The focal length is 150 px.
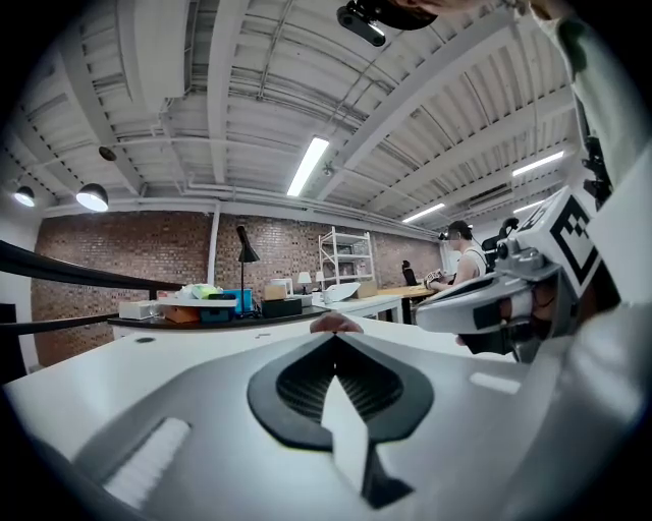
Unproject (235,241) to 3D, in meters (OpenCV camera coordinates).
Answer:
(-1.755, -0.287, 2.679)

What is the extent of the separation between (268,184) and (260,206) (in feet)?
1.57

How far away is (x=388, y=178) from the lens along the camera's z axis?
9.697 ft

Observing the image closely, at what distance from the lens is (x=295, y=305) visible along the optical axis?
79.2cm

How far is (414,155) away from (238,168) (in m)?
3.17

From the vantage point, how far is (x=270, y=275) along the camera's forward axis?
9.312 feet

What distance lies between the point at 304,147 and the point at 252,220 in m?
1.73

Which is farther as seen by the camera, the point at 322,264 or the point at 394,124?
the point at 322,264

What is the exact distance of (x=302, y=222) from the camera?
3.40m

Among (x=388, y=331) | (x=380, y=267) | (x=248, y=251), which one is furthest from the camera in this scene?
(x=380, y=267)

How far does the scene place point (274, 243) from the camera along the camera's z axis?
301.5 centimetres

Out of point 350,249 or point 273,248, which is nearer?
point 273,248

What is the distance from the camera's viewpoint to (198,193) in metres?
2.19

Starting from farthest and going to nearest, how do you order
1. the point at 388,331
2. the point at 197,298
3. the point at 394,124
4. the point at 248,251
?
the point at 394,124, the point at 248,251, the point at 197,298, the point at 388,331

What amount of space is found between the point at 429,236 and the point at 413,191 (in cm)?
295.1

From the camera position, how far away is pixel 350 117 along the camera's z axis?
1.66m

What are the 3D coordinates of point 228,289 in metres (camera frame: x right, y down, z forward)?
(-1.761, 0.588, 2.432)

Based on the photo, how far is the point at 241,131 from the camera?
163.9 centimetres

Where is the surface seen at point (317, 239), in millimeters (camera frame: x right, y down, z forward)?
(-235, -390, 3481)

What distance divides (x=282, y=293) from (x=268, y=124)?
223.6 cm

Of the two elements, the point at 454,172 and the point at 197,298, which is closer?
the point at 197,298

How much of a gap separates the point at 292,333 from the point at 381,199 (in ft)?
12.72

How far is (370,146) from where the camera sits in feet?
6.02
